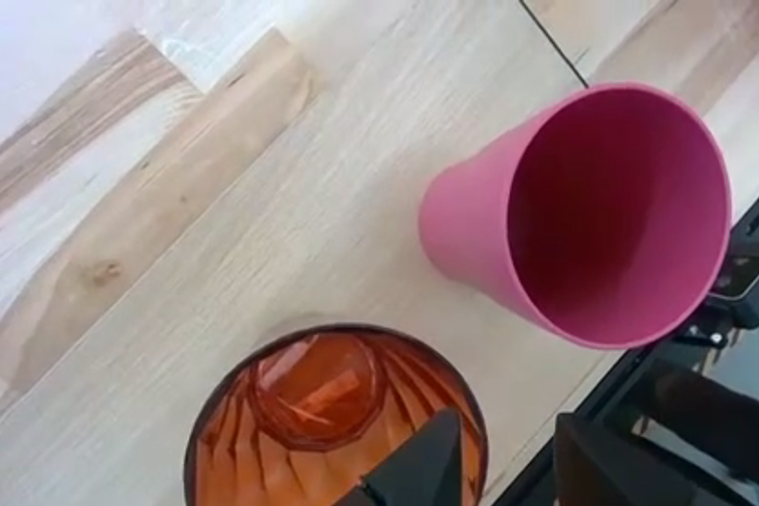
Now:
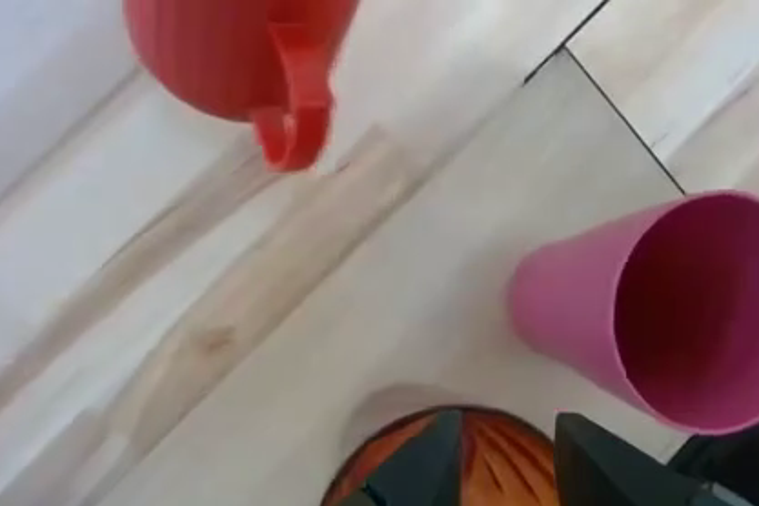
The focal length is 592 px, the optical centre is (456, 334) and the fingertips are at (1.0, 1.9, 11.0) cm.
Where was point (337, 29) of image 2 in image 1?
out of view
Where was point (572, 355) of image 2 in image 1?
[473, 273]
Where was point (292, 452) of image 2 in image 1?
[188, 389]
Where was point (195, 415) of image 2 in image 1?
[76, 353]
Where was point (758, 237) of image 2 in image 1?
[664, 136]
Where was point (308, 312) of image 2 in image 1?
[200, 238]
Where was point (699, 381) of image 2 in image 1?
[608, 296]
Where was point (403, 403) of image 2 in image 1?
[302, 327]
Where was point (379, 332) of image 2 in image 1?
[280, 258]
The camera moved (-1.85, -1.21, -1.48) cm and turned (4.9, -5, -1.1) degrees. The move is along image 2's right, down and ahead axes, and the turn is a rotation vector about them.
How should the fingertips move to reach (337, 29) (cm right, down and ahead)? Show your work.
Same point in image 1: out of view, so can't triangulate
Depth ≈ 20.2 cm
Right of the camera = (x − centre x) × depth ÷ focal length = (337 − 456) × 20.2 ÷ 592 = -4.1 cm
Down from the camera = (y − centre y) × depth ÷ focal length = (29 − 334) × 20.2 ÷ 592 = -10.4 cm
Offset = (right, down, depth) − fingertips = (-4.1, -10.4, 20.2) − (1.0, 1.9, 11.0) = (-5.1, -12.3, 9.2) cm
Is that point where the fingertips would close? no
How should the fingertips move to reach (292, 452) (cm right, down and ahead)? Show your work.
Same point in image 1: (188, 389)
Lens distortion: small
Without the rotation = (188, 389) rotated by (-4.9, 5, 1.1) degrees = (244, 433)
Shift in x = 244 − 292 = -48 px
Pixels from centre = 244 − 456 = -212 px
Depth = (focal length × move right − pixels from centre × move ahead) ÷ shift = (592 × (-1.85) − (-212) × (-1.48)) ÷ (-48) = (-1095.2 − 313.76) ÷ (-48) = -1408.96 ÷ (-48) = 29.4 cm
Right of the camera = (x − centre x) × depth ÷ focal length = (292 − 456) × 29.4 ÷ 592 = -8.1 cm
Down from the camera = (y − centre y) × depth ÷ focal length = (452 − 334) × 29.4 ÷ 592 = 5.9 cm
Offset = (right, down, depth) − fingertips = (-8.1, 5.9, 29.4) − (1.0, 1.9, 11.0) = (-9.1, 4.0, 18.4) cm
Is that point where the fingertips would close? no
